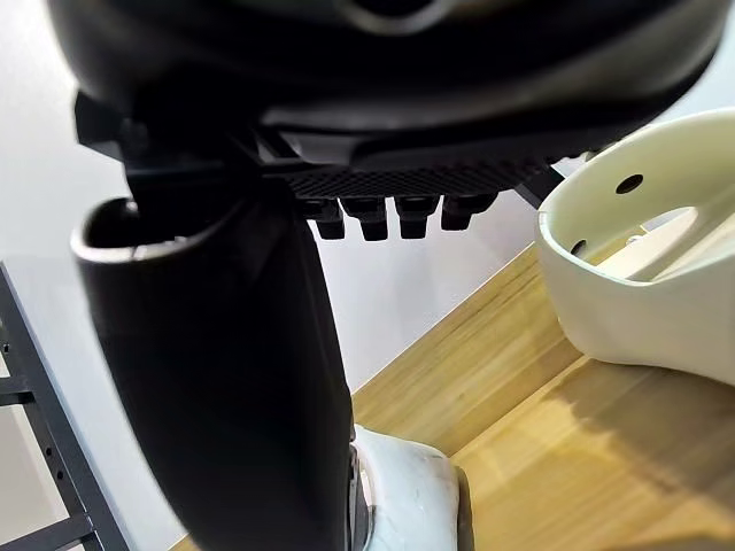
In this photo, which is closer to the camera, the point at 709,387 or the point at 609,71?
the point at 609,71

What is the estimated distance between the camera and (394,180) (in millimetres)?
70

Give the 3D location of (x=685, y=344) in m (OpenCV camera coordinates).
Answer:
(0.081, 0.017, 0.089)

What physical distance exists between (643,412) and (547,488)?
0.135ft

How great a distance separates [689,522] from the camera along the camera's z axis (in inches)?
3.11

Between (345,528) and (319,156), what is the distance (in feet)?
0.250

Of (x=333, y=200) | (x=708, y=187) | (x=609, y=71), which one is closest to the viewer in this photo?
(x=609, y=71)

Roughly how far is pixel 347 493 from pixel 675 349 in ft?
0.306

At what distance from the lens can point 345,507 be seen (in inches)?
2.77

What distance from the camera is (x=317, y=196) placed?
0.075 metres

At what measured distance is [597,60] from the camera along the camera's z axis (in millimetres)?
45

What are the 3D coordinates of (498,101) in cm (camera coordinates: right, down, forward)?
(1.8, -2.6, 5.1)

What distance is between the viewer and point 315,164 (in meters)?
0.063

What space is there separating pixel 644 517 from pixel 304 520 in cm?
9.0

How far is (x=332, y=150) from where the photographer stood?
0.059 metres

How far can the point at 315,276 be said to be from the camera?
6.4 cm

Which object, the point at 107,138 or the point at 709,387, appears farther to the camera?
the point at 709,387

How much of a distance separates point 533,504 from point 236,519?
0.107 metres

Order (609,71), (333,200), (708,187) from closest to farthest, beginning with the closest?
(609,71)
(333,200)
(708,187)

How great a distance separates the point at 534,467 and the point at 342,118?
0.456ft

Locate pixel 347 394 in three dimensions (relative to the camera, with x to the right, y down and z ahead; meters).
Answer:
(-0.006, 0.024, 0.072)

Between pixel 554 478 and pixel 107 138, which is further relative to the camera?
pixel 554 478

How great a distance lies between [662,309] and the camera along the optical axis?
8.8 centimetres
